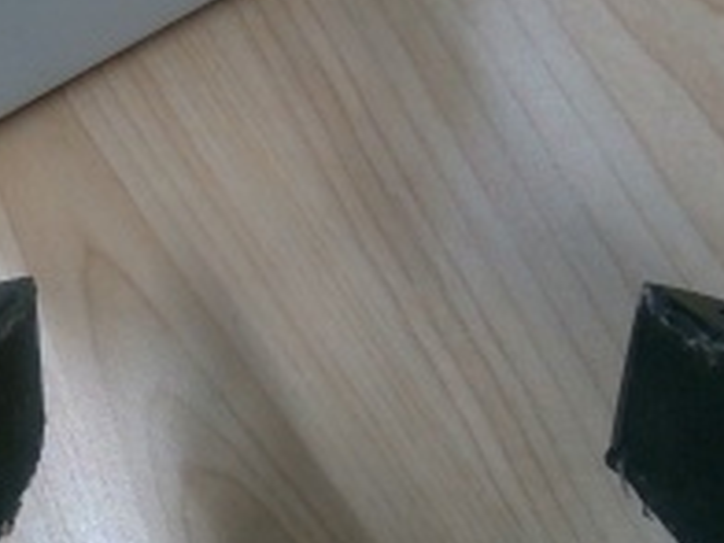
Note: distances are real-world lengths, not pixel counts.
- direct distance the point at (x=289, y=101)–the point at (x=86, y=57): 40 mm.
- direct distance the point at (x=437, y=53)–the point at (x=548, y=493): 85 mm.
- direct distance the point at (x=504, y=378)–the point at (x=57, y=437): 81 mm.
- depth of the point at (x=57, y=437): 139 mm.
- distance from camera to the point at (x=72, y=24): 139 mm.
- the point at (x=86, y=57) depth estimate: 150 mm.
